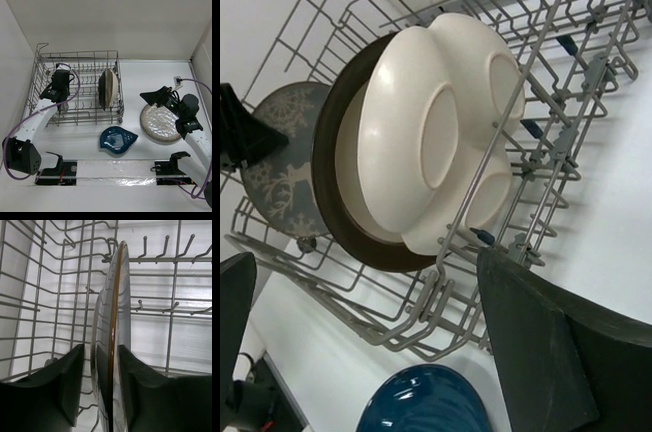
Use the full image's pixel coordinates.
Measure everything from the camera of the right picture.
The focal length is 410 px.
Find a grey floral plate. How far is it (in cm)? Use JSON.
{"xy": [287, 176], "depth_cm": 51.8}
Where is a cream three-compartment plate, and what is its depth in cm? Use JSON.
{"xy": [442, 130], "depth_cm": 30.3}
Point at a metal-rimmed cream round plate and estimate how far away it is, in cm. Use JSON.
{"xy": [329, 190], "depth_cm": 33.2}
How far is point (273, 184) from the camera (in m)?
0.52
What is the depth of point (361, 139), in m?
0.29
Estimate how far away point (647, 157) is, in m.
0.37
